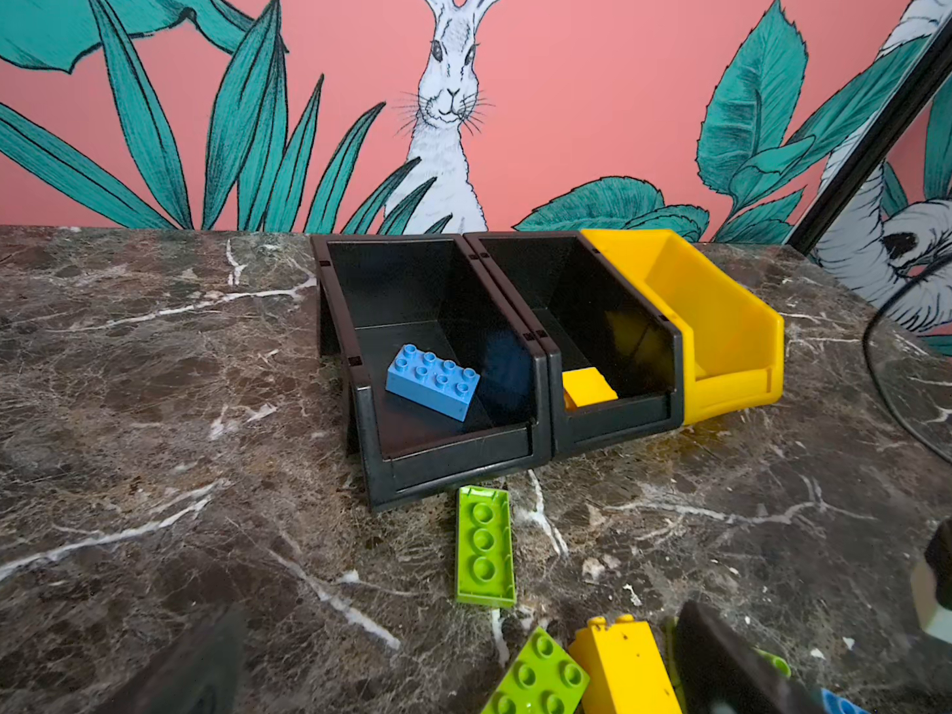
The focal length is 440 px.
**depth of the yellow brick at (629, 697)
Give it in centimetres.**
Roughly 19.8 cm

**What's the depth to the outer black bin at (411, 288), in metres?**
Roughly 0.368 m

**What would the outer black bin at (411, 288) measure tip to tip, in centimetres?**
Roughly 18.2 cm

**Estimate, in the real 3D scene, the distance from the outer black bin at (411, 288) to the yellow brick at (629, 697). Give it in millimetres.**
Roughly 288 mm

